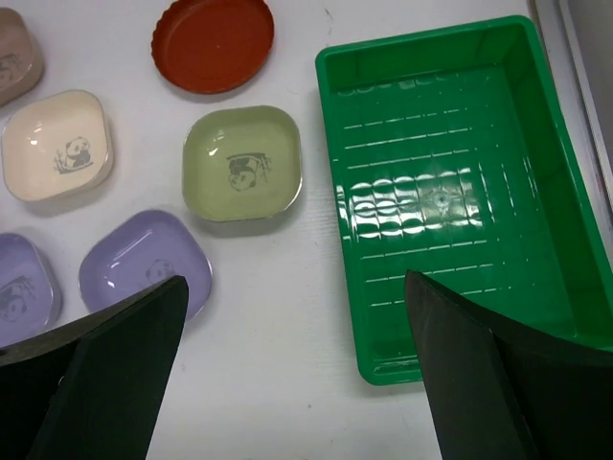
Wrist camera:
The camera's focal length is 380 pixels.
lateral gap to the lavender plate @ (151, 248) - 186 millimetres left
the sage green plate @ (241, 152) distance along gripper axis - 307 millimetres
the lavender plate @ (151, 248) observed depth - 464 millimetres
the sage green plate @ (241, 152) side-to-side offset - 78 millimetres left
